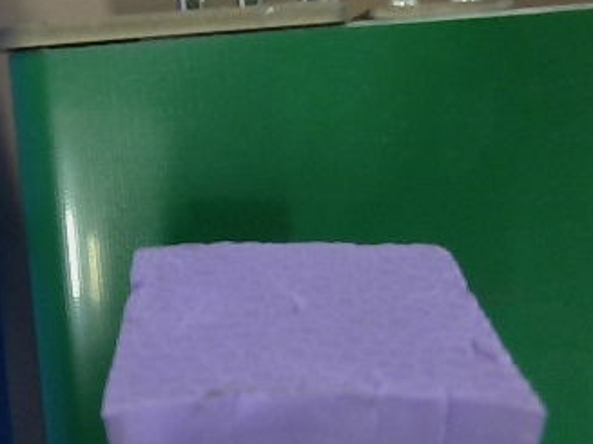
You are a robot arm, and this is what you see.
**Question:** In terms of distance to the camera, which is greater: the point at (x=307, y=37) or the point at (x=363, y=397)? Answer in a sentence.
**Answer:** From the camera's viewpoint, the farther of the point at (x=307, y=37) and the point at (x=363, y=397) is the point at (x=307, y=37).

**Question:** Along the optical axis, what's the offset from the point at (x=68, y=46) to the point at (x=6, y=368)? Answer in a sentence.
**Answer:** Relative to the camera, the point at (x=6, y=368) is deeper than the point at (x=68, y=46) by 3.1 in.

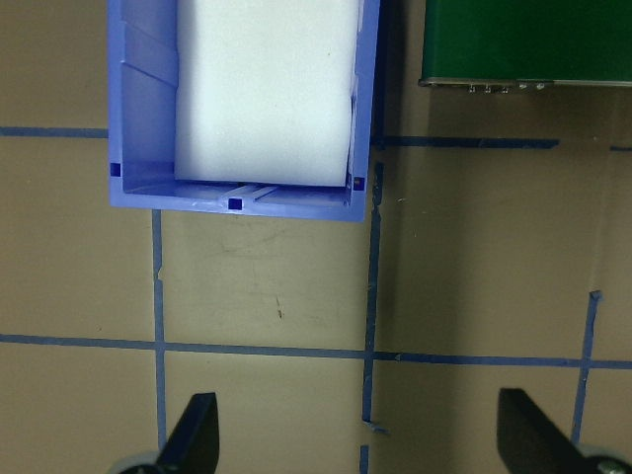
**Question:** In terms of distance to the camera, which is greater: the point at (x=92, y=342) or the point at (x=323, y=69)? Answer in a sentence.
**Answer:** From the camera's viewpoint, the farther of the point at (x=92, y=342) and the point at (x=323, y=69) is the point at (x=92, y=342).

